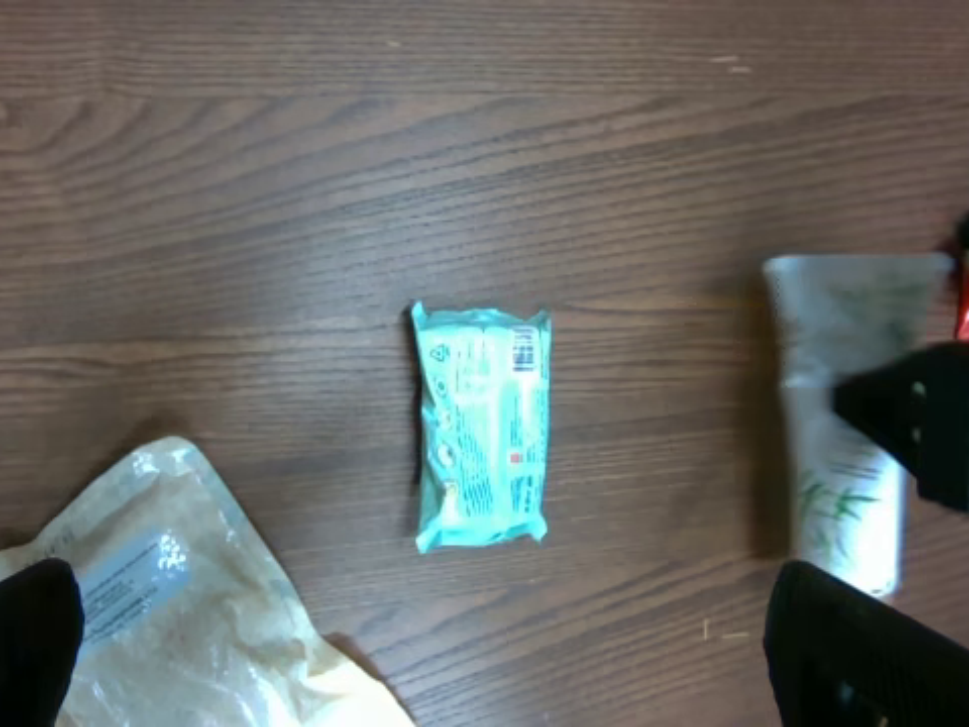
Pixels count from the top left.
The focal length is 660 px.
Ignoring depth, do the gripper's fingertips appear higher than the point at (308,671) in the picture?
yes
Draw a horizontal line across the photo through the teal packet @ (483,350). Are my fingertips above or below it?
below
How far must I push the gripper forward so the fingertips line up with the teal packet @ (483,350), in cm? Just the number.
24.5
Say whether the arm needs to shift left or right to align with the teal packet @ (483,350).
right
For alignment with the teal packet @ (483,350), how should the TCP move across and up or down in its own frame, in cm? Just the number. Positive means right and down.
3.7, 7.4
